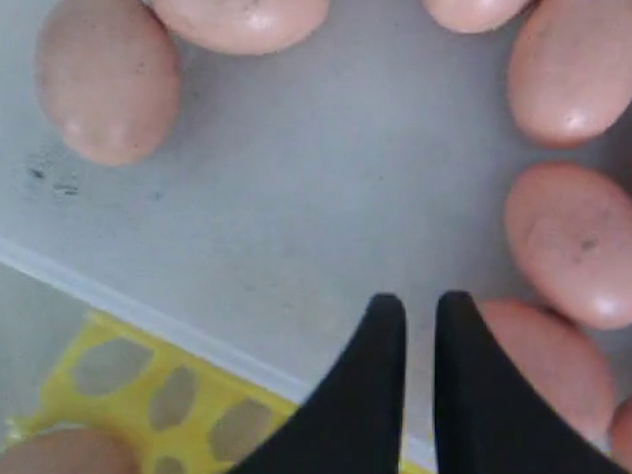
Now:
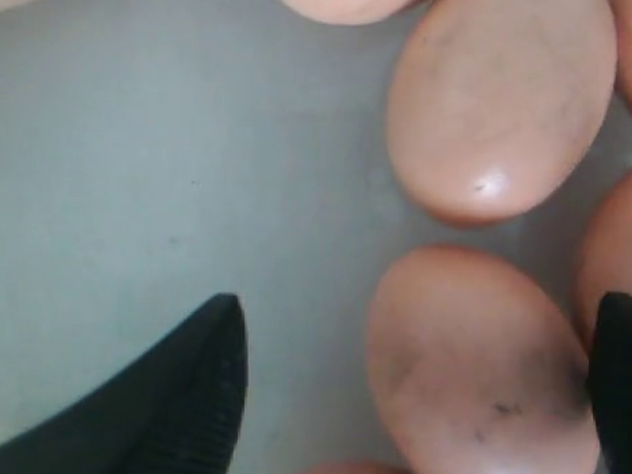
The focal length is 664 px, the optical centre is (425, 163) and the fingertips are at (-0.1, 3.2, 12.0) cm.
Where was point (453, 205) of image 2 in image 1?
[553, 134]
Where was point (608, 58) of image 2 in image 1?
out of view
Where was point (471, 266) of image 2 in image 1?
[567, 171]
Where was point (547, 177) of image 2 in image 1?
[612, 108]
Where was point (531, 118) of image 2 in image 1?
[598, 73]
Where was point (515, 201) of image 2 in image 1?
[592, 125]
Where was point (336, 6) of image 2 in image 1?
[474, 21]
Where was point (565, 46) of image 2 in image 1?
[615, 27]
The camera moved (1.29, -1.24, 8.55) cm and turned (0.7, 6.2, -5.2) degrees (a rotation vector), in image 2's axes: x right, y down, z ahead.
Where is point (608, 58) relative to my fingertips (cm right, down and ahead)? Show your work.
Same point in image 1: out of view, so can't triangulate
Depth by eye ≈ 12.3 cm
Right of the camera = (x - centre x) × depth / focal length = (608 - 425) × 12.3 / 664 = 3.4 cm
Down from the camera = (y - centre y) × depth / focal length = (58 - 163) × 12.3 / 664 = -1.9 cm
Offset = (right, down, depth) - fingertips = (3.4, -1.9, 12.3) - (-0.1, 3.2, 12.0) = (3.5, -5.1, 0.3) cm
Between the fingers? no
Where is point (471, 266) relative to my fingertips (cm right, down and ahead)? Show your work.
Same point in image 1: (567, 171)
Lens distortion: small
Without the rotation = (567, 171) rotated by (-0.7, -6.2, 5.2) degrees = (492, 188)
Parallax in y = 188 - 266 = -78 px
Pixels from centre = 188 - 163 = 25 px
Depth = (focal length × move down - pixels from centre × move ahead) / parallax = (664 × (-1.24) - 25 × 8.55) / (-78) = (-823.36 - 213.75) / (-78) = -1037.11 / (-78) = 13.3 cm
Right of the camera = (x - centre x) × depth / focal length = (471 - 425) × 13.3 / 664 = 0.9 cm
Down from the camera = (y - centre y) × depth / focal length = (266 - 163) × 13.3 / 664 = 2.1 cm
Offset = (right, down, depth) - fingertips = (0.9, 2.1, 13.3) - (-0.1, 3.2, 12.0) = (1.0, -1.1, 1.3) cm
Between the fingers? no
